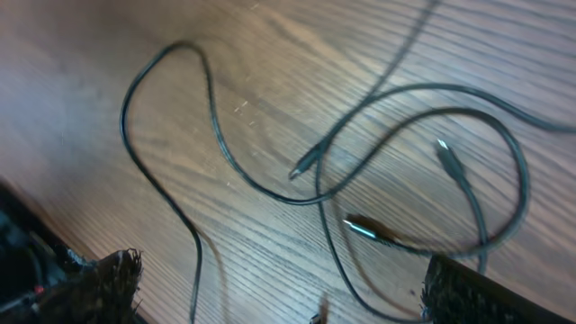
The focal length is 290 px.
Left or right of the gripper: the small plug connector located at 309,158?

Right

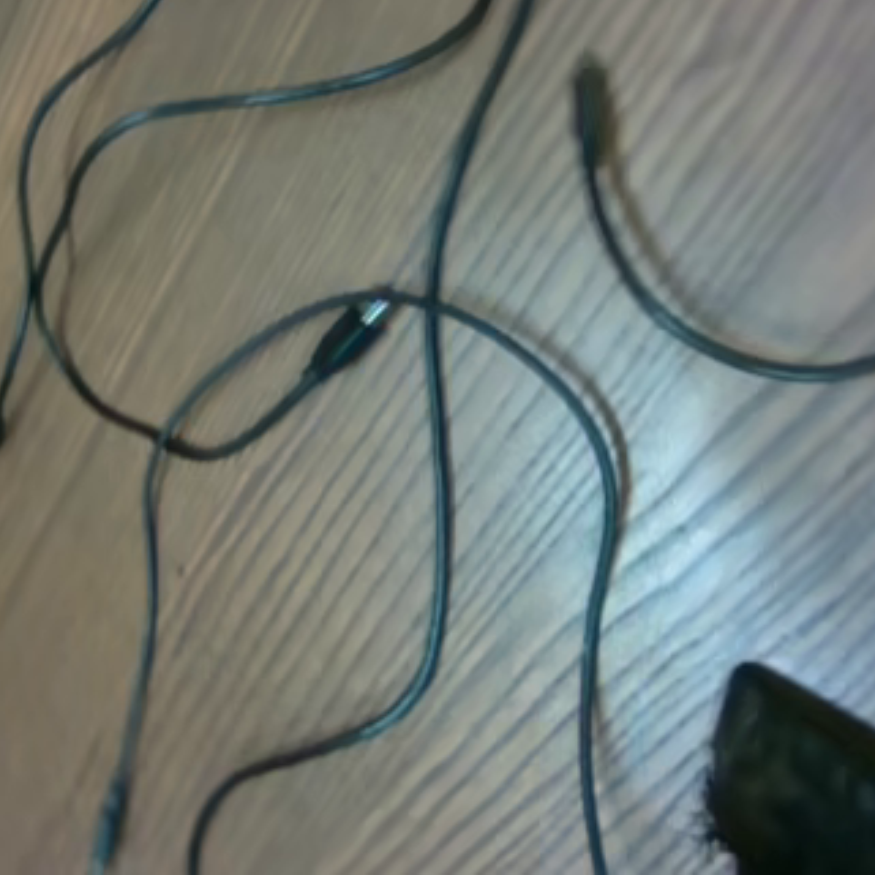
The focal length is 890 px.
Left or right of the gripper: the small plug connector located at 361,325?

Right

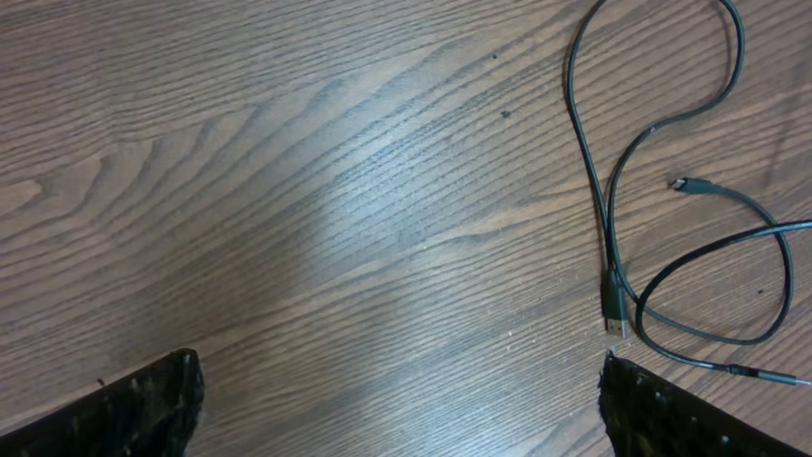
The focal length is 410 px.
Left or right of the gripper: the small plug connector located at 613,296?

Right

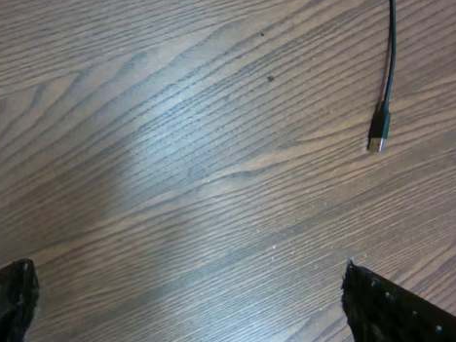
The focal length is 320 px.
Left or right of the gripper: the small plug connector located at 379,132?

Right

